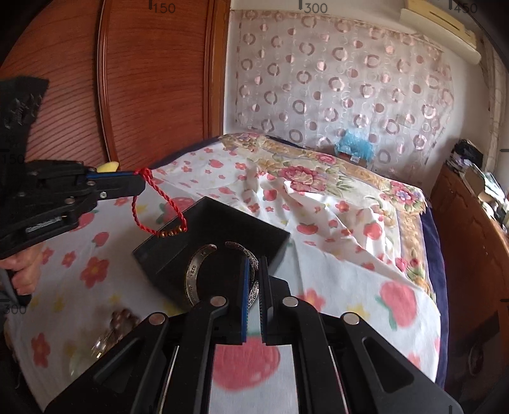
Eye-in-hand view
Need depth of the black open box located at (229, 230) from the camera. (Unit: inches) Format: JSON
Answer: {"estimate_in": 10.1}
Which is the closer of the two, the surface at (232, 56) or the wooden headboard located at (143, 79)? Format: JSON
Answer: {"estimate": "wooden headboard located at (143, 79)"}
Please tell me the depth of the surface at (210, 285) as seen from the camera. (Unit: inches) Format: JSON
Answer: {"estimate_in": 7.5}
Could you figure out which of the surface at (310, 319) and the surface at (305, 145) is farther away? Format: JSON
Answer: {"estimate": "surface at (305, 145)"}
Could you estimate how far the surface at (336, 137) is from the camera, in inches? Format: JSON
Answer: {"estimate_in": 67.3}
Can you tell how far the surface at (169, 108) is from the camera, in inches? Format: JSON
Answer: {"estimate_in": 34.9}
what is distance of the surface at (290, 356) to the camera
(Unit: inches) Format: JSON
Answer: {"estimate_in": 6.2}
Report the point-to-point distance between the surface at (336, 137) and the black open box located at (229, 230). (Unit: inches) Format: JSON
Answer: {"estimate_in": 73.3}
